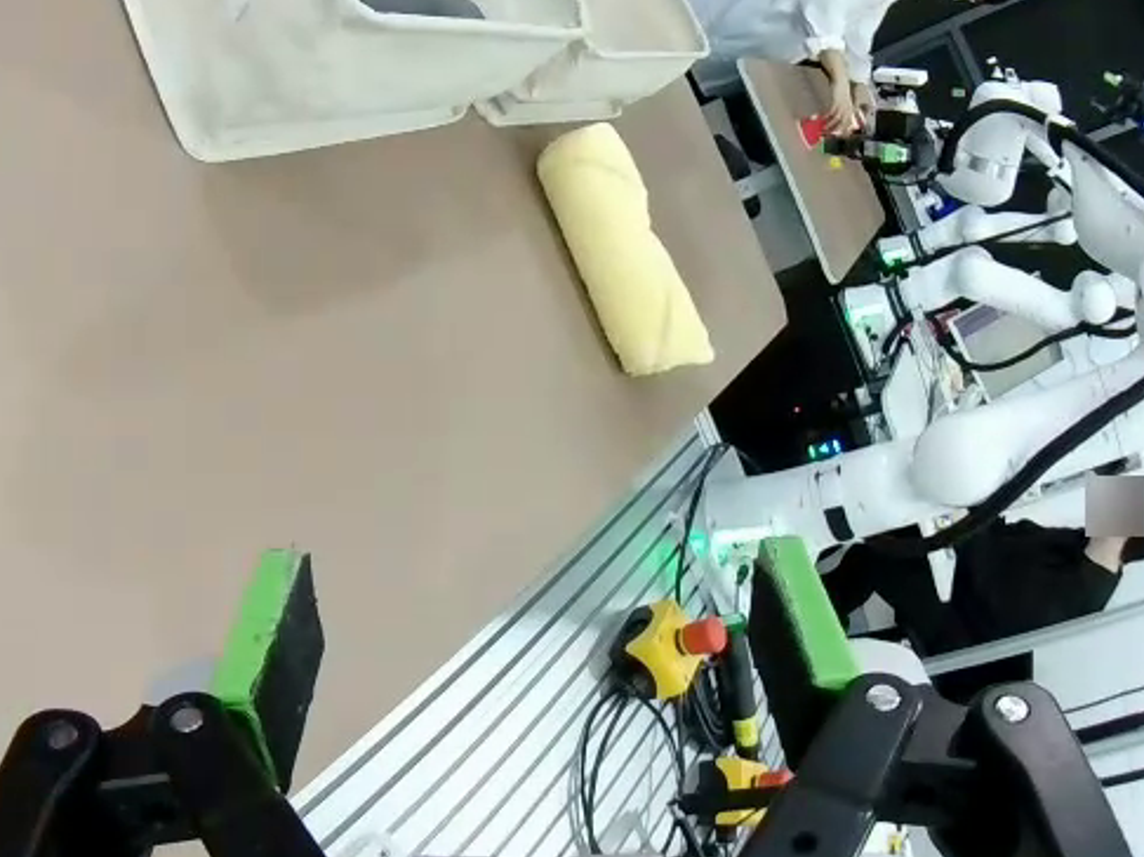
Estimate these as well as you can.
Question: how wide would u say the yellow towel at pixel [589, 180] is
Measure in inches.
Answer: 2.7

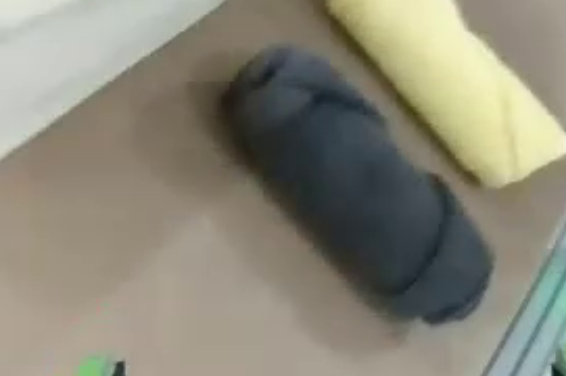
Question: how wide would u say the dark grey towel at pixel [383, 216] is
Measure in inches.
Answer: 3.0

